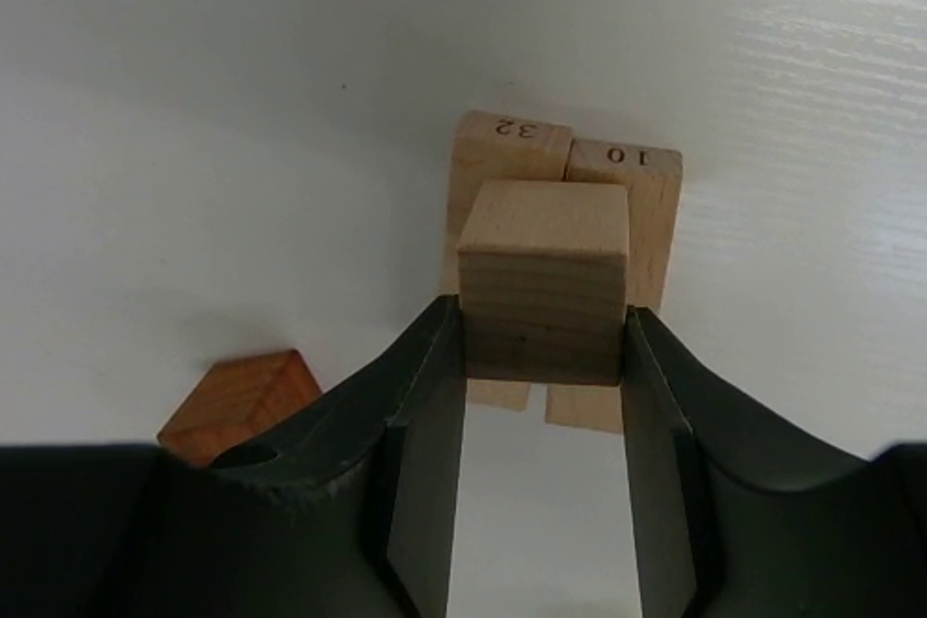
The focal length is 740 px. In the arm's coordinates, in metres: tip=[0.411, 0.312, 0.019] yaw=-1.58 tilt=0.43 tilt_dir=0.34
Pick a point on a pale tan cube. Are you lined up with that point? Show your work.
Pale tan cube: pixel (544, 280)
Spot straight below the gripper: (539, 316)
Gap right in the picture ≈ 0.003 m
Gap up in the picture ≈ 0.016 m
Picture right, in the arm's axes = (cos(yaw), sin(yaw)) = (cos(-1.58), sin(-1.58)) = (-0.009, -1.000)
Picture up, in the arm's axes = (-sin(yaw), cos(yaw)) = (1.000, -0.009)
Move = gap right * picture right + gap up * picture up = 0.003 * (-0.009, -1.000) + 0.016 * (1.000, -0.009) = (0.016, -0.003) m
New position = tip + move = (0.411, 0.312) + (0.016, -0.003) = (0.427, 0.309) m
Length of the move = sqrt(0.016^2 + (-0.003)^2) = 0.016 m
Lined up (within 0.02 m)? 0.016 < 0.02, so yes
